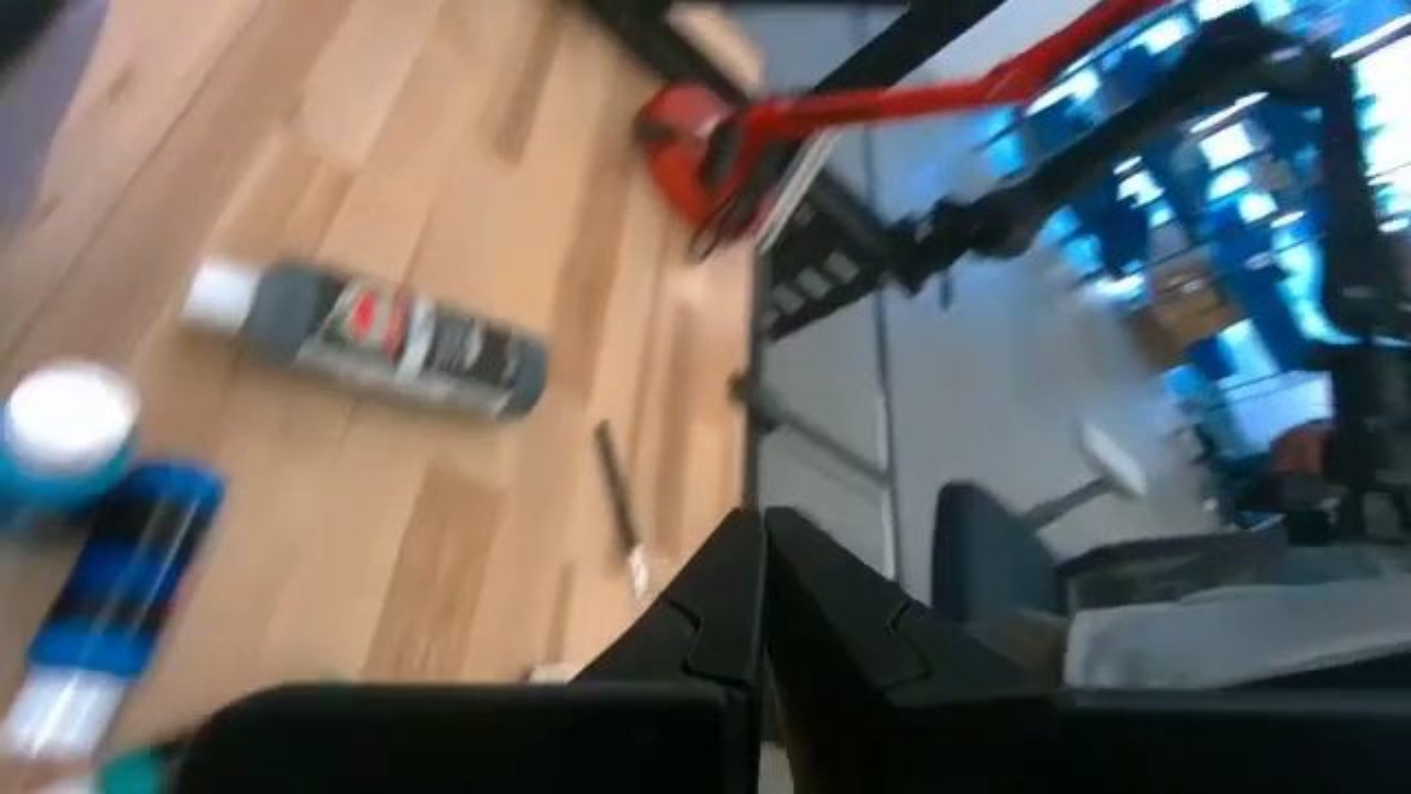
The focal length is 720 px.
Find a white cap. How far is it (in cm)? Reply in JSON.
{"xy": [71, 409], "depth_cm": 19.6}
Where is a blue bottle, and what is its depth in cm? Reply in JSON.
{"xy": [95, 642], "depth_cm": 23.3}
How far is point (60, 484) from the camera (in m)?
0.208
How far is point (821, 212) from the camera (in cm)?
78.6
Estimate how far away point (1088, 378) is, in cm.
445.0
